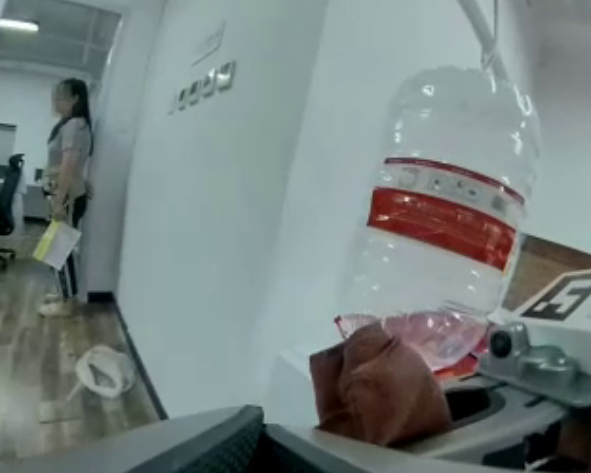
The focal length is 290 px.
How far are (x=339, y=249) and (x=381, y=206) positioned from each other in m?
0.14

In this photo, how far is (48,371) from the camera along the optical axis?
3.575 ft

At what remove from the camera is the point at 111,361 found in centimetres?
126.9

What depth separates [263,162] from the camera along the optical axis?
0.69m

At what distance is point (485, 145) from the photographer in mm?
331

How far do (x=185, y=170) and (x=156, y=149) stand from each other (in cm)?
49.4

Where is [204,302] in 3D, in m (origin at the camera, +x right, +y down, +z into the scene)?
(-0.282, 0.203, 0.840)

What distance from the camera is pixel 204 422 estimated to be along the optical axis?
0.254 ft

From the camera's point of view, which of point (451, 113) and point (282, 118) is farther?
point (282, 118)

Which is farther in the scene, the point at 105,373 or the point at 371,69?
the point at 105,373

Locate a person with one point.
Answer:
[69,196]

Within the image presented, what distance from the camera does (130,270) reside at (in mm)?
1610

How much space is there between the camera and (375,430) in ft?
0.37

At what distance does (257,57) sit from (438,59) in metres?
0.53

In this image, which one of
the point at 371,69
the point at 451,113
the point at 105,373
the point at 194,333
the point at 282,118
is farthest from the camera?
the point at 105,373

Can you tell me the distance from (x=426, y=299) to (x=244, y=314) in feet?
1.51

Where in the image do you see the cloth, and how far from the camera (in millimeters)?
[382,386], 117 millimeters

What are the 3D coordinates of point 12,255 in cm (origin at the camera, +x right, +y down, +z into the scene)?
(-318.9, 8.2, 235.9)

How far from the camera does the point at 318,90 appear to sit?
0.59 metres
